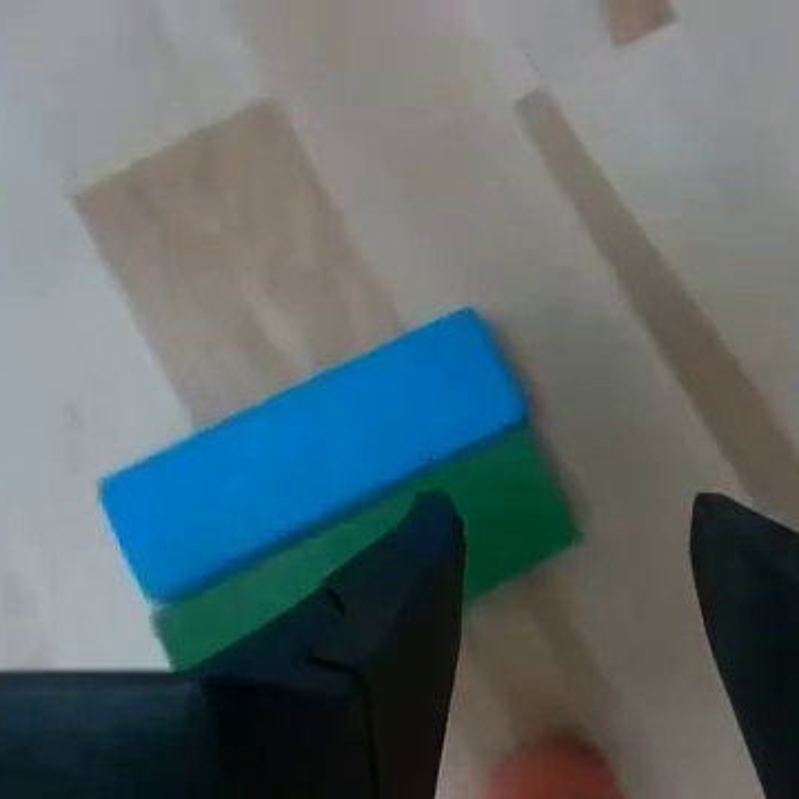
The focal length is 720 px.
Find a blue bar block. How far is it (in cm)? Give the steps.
Position in the image: (240, 489)
Edge pixels: (123, 547), (502, 358)
Size in the image = sqrt((502 - 123)^2 + (547 - 358)^2) = 424 px
Physical size ≈ 7.5 cm
Depth = focal length * physical size / size in the image = 720 * 7.5 / 424 = 12.7 cm
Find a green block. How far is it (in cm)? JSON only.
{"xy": [496, 480], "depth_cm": 13.2}
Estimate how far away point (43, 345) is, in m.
0.142
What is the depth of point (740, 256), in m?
0.154
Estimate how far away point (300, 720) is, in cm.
4.6
